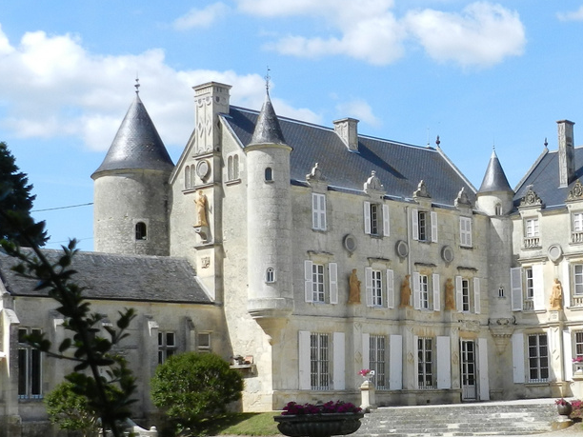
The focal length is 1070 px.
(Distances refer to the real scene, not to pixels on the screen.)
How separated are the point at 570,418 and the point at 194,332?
1398cm

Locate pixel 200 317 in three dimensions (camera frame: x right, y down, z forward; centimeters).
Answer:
(-285, 315, 3435)

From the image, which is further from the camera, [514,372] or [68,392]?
[514,372]

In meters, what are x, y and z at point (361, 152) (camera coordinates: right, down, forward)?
(2.55, -2.38, 38.94)

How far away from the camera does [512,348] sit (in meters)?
39.2

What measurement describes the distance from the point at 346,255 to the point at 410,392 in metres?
5.21

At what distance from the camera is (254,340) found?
110 feet

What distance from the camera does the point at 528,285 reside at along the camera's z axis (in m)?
39.1

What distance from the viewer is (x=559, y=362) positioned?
37473 mm

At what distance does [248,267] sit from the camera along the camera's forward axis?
33.8 meters

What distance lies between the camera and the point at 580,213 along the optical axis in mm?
37945

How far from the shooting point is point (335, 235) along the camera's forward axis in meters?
35.5

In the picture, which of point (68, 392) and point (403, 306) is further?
point (403, 306)

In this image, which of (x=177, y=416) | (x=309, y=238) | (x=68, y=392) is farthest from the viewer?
(x=309, y=238)

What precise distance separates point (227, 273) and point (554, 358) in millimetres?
12289

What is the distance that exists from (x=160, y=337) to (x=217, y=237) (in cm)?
390

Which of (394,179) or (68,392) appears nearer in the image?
(68,392)

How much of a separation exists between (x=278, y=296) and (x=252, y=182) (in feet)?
12.1

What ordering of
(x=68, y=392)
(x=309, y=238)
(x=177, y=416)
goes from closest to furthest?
(x=177, y=416), (x=68, y=392), (x=309, y=238)

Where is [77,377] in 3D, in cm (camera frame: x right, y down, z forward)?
(-69, 52, 354)

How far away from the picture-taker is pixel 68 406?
88.0 ft

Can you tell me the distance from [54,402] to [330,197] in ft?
38.8

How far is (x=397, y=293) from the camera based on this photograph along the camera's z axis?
36.7 m
